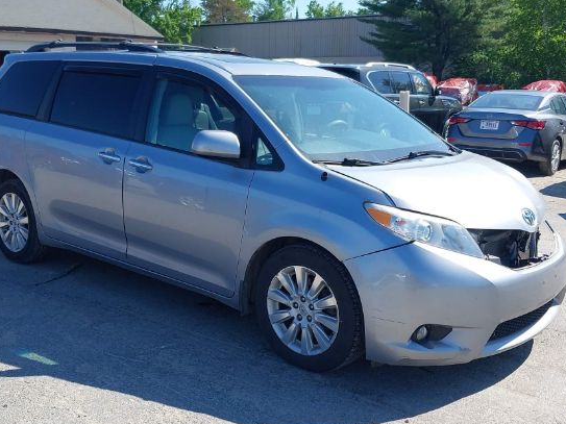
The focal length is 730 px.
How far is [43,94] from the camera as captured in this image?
623 cm

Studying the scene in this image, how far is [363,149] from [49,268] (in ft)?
10.2

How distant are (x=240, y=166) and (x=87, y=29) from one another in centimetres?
3446

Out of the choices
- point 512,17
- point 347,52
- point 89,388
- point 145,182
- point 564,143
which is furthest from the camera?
point 347,52

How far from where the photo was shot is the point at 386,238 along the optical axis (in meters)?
4.12

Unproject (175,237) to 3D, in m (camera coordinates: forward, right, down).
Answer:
(5.05, -0.74, 0.17)

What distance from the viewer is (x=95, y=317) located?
530 centimetres

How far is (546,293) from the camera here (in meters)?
4.58

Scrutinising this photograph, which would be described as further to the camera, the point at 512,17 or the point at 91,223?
the point at 512,17

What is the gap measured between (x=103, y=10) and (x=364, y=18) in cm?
1620

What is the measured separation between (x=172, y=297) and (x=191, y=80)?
5.70 feet

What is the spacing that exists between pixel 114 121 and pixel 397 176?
231 centimetres

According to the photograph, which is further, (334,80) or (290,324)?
(334,80)

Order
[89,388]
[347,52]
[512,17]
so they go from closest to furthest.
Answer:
[89,388]
[512,17]
[347,52]

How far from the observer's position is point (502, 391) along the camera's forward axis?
4368 millimetres

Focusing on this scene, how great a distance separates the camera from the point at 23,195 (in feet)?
20.5

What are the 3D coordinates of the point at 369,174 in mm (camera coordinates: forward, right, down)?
(4484, 525, -228)

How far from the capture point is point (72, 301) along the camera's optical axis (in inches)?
221

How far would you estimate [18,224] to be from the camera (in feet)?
21.0

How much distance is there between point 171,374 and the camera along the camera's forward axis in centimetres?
440

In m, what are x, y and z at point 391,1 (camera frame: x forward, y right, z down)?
(41.54, 6.09, -11.85)

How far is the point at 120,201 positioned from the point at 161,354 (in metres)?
1.28

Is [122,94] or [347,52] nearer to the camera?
[122,94]
